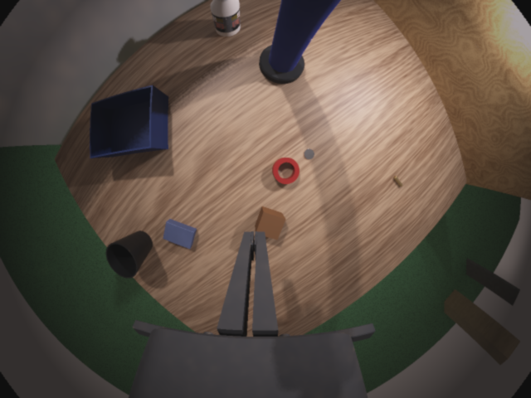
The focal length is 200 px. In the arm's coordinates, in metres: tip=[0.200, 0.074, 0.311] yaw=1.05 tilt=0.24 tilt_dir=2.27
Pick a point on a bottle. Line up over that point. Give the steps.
Bottle: pixel (226, 16)
Going straight down, the gripper lands at: (251, 192)
Offset right in the image ≈ -0.043 m
Offset up in the image ≈ 0.338 m
Image right, in the arm's axes = (cos(yaw), sin(yaw)) = (cos(1.05), sin(1.05)) = (0.498, 0.867)
Image up, in the arm's axes = (-sin(yaw), cos(yaw)) = (-0.867, 0.498)
Move = offset right × image right + offset up × image up = -0.043 × (0.498, 0.867) + 0.338 × (-0.867, 0.498) = (-0.314, 0.131) m
Target = tip + move = (0.200, 0.074) + (-0.314, 0.131) = (-0.114, 0.205) m
Length of the move = √((-0.314)² + 0.131²) = 0.340 m
Already lined up (within 0.02 m)? 0.340 ≥ 0.02, so no
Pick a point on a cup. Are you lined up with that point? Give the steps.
Cup: pixel (124, 258)
Going straight down, the gripper lands at: (251, 192)
Offset right in the image ≈ -0.283 m
Offset up in the image ≈ -0.121 m
Image right, in the arm's axes = (cos(yaw), sin(yaw)) = (cos(1.05), sin(1.05)) = (0.498, 0.867)
Image up, in the arm's axes = (-sin(yaw), cos(yaw)) = (-0.867, 0.498)
Move = offset right × image right + offset up × image up = -0.283 × (0.498, 0.867) + (-0.121) × (-0.867, 0.498) = (-0.036, -0.306) m
Target = tip + move = (0.200, 0.074) + (-0.036, -0.306) = (0.164, -0.232) m
Length of the move = √((-0.036)² + (-0.306)²) = 0.308 m
Lined up (within 0.02 m)? 0.308 ≥ 0.02, so no
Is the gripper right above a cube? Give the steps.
Cube: pixel (270, 222)
Going straight down, the gripper lands at: (251, 192)
Offset right in the image ≈ 0.031 m
Offset up in the image ≈ -0.048 m
Image right, in the arm's axes = (cos(yaw), sin(yaw)) = (cos(1.05), sin(1.05)) = (0.498, 0.867)
Image up, in the arm's axes = (-sin(yaw), cos(yaw)) = (-0.867, 0.498)
Move = offset right × image right + offset up × image up = 0.031 × (0.498, 0.867) + (-0.048) × (-0.867, 0.498) = (0.057, 0.003) m
Target = tip + move = (0.200, 0.074) + (0.057, 0.003) = (0.257, 0.077) m
Length of the move = √(0.057² + 0.003²) = 0.057 m
Lined up (within 0.02 m)? 0.057 ≥ 0.02, so no
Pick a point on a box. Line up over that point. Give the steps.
Box: pixel (179, 233)
Going straight down, the gripper lands at: (251, 192)
Offset right in the image ≈ -0.148 m
Offset up in the image ≈ -0.073 m
Image right, in the arm's axes = (cos(yaw), sin(yaw)) = (cos(1.05), sin(1.05)) = (0.498, 0.867)
Image up, in the arm's axes = (-sin(yaw), cos(yaw)) = (-0.867, 0.498)
Move = offset right × image right + offset up × image up = -0.148 × (0.498, 0.867) + (-0.073) × (-0.867, 0.498) = (-0.010, -0.165) m
Target = tip + move = (0.200, 0.074) + (-0.010, -0.165) = (0.190, -0.091) m
Length of the move = √((-0.010)² + (-0.165)²) = 0.165 m
Already lined up (within 0.02 m)? 0.165 ≥ 0.02, so no
